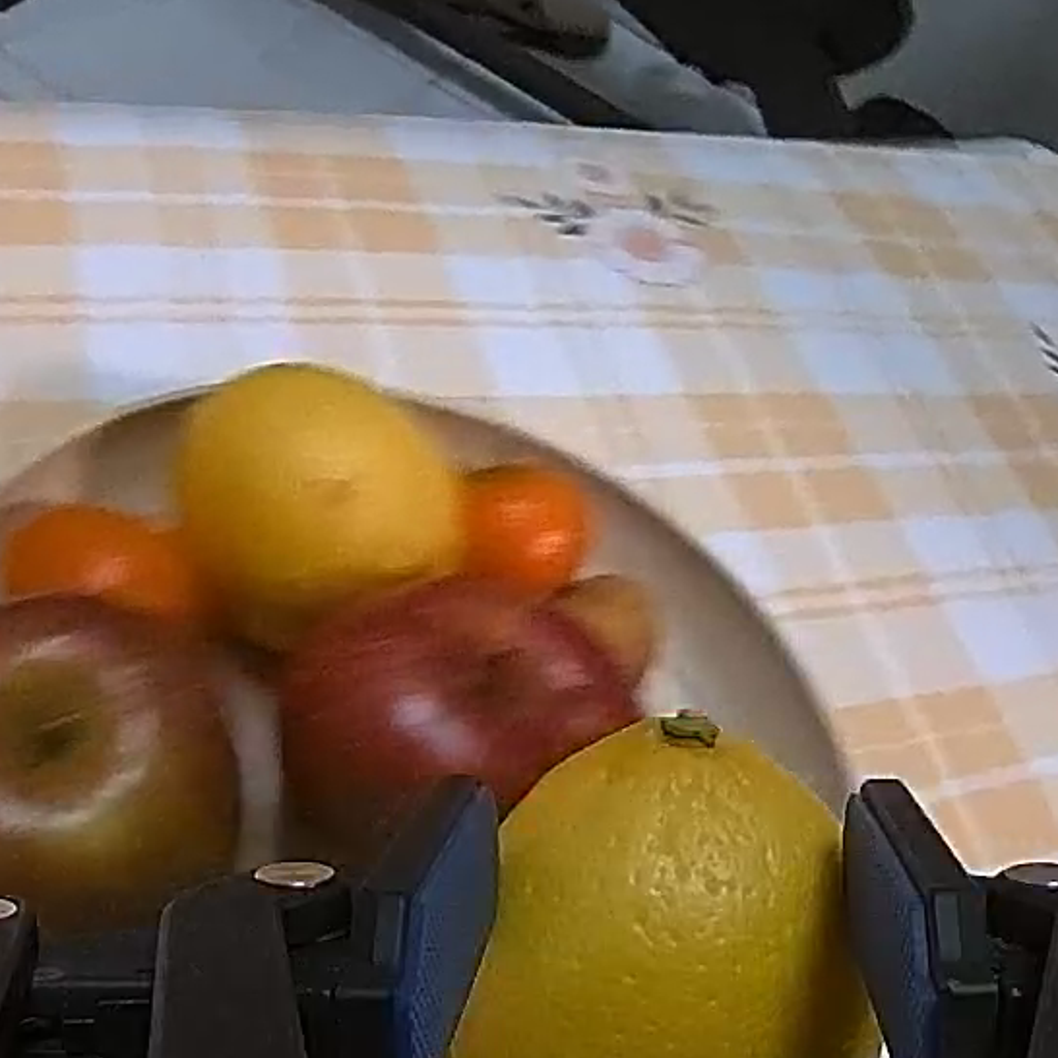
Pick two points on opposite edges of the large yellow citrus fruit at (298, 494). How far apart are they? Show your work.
Actual size ~ 5.1 cm
Opposite edges: (187, 546), (428, 435)
Size in the image = sqrt((428 - 187)**2 + (546 - 435)**2) = 265 px
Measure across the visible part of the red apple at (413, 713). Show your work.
Actual size ~ 5.8 cm
Opposite edges: (283, 767), (593, 641)
Size in the image = sqrt((593 - 283)**2 + (767 - 641)**2) = 335 px
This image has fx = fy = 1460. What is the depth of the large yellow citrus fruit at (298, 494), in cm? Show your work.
Depth = focal length * actual size / size in the image = 1460 * 5.1 / 265 = 28.1 cm
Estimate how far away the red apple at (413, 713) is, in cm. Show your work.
Depth = focal length * actual size / size in the image = 1460 * 5.8 / 335 = 25.3 cm
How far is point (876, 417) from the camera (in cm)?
43.4
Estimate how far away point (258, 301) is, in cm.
36.8
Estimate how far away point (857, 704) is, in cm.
35.3
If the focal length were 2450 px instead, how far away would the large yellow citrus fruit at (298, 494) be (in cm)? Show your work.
Depth = focal length * actual size / size in the image = 2450 * 5.1 / 265 = 47.2 cm
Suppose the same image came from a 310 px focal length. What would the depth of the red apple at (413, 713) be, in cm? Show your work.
Depth = focal length * actual size / size in the image = 310 * 5.8 / 335 = 5.4 cm
